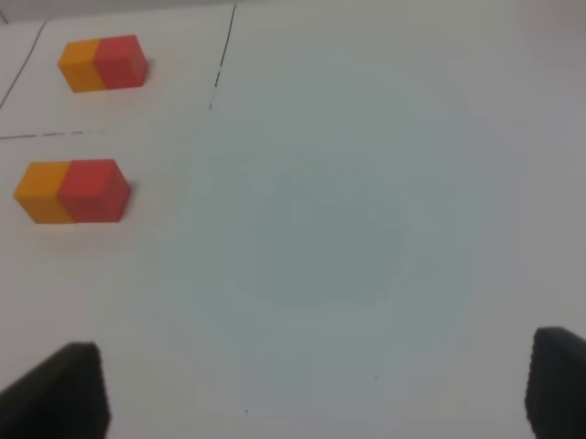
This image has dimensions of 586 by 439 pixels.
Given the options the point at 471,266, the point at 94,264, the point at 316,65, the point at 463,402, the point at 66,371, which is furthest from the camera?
the point at 316,65

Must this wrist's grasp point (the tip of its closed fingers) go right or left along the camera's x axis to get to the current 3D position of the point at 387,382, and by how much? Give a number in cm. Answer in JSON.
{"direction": "right", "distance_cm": 5.7}

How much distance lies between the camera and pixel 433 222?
16.79 inches

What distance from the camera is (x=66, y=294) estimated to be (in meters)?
0.435

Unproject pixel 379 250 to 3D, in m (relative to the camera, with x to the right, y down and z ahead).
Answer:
(0.067, 0.021, 0.417)

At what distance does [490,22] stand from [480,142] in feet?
0.582

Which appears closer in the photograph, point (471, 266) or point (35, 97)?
point (471, 266)

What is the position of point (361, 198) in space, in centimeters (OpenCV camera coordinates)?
(5.8, -2.0, 45.2)

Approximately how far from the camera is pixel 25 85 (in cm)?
62.5

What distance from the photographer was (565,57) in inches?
20.66

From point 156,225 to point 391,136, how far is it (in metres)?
0.219

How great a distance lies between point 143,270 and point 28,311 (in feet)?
0.298

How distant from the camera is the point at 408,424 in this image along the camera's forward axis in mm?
335

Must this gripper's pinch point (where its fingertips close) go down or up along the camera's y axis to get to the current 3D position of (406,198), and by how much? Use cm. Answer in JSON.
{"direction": "up", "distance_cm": 5.0}

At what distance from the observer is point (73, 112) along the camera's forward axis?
0.580 m

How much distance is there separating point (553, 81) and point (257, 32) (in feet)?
1.027

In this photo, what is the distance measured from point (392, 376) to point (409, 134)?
225mm

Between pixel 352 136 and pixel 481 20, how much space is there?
0.210 metres

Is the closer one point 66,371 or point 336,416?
point 66,371

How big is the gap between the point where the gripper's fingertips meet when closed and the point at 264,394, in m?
0.254

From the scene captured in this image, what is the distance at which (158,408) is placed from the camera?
14.35 inches

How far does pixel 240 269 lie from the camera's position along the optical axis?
0.425 metres

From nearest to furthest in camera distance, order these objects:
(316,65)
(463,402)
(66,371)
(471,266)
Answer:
(66,371) → (463,402) → (471,266) → (316,65)

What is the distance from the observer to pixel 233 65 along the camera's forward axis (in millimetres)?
594

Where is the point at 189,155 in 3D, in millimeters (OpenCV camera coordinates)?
(-94, -63, 514)

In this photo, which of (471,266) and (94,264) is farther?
(94,264)

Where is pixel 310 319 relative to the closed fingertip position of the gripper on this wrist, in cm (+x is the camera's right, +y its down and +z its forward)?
(0.9, 3.8, 26.9)
